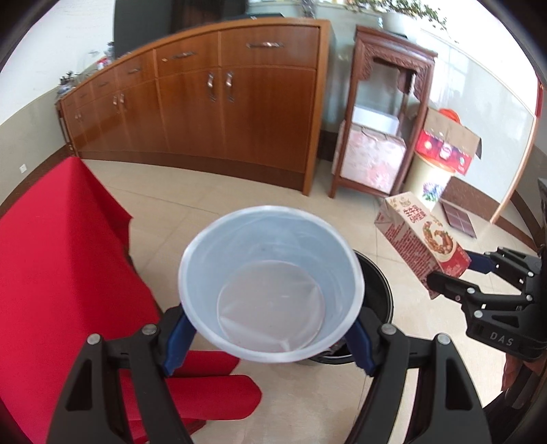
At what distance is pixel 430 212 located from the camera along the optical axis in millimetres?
167

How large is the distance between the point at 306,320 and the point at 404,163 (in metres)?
0.861

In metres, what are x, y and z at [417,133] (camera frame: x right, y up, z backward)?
(0.577, 0.383, -0.578)

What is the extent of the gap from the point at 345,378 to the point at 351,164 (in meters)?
0.803

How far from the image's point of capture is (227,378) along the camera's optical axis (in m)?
0.249

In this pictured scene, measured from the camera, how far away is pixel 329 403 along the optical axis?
380mm

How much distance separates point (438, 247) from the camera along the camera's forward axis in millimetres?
141

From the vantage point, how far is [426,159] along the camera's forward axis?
2.389ft

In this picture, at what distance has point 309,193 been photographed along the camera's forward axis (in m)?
0.939

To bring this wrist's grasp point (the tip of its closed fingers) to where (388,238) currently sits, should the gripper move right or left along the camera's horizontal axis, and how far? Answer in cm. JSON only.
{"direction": "right", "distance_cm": 12.0}

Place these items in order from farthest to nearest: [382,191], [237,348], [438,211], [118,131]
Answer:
[118,131] > [438,211] > [382,191] > [237,348]

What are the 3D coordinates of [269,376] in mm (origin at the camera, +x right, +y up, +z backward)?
(7, -364, -439)

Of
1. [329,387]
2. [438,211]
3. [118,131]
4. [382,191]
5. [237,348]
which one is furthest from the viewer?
[118,131]

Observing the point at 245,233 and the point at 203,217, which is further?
the point at 203,217

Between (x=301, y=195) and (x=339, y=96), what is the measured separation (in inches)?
24.41

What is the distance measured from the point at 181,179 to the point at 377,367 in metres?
1.141

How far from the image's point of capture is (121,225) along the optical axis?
0.532 metres

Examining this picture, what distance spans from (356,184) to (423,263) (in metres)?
0.794

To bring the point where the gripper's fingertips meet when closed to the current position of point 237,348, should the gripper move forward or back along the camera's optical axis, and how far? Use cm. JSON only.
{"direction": "back", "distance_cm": 6.5}

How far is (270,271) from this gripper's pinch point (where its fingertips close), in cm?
1.5

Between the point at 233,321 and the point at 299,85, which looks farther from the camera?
the point at 299,85

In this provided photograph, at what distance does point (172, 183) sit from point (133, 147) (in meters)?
0.505

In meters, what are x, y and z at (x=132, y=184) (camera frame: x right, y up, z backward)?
(-0.787, 0.280, -1.015)

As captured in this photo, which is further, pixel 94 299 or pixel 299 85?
pixel 299 85

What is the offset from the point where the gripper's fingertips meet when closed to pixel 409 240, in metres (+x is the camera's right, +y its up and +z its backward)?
(0.130, 0.027, -0.028)

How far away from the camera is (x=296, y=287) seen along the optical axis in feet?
0.389

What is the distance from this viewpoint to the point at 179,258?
685mm
